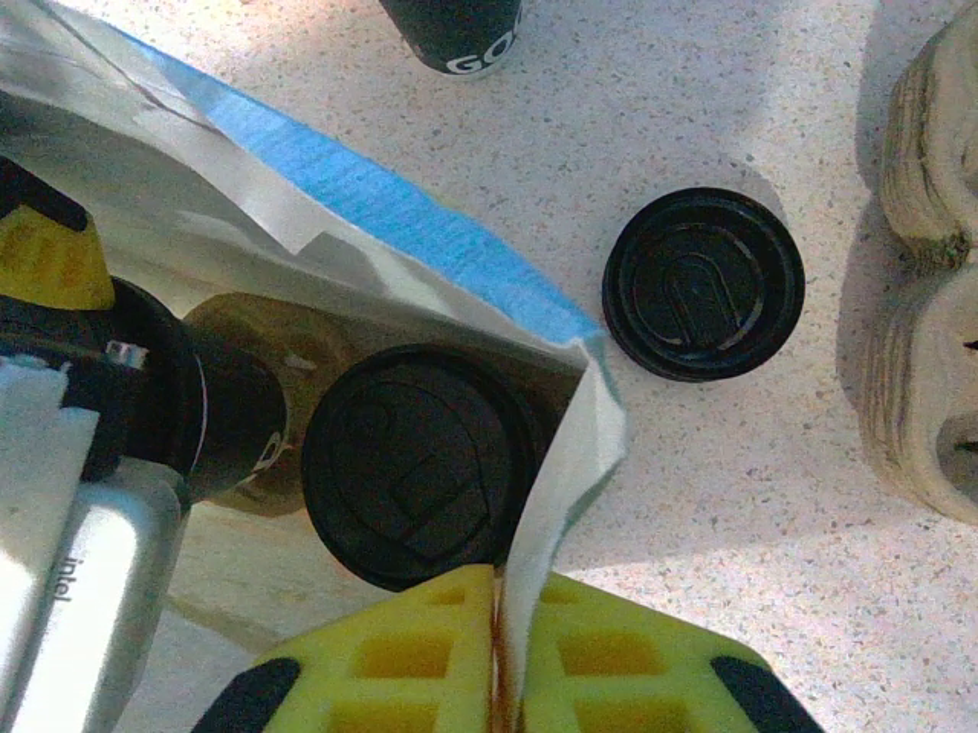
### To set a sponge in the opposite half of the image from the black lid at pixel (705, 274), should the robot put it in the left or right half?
Left

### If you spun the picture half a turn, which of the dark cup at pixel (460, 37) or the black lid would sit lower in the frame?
The dark cup

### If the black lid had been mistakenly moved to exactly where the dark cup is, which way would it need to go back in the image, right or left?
Right

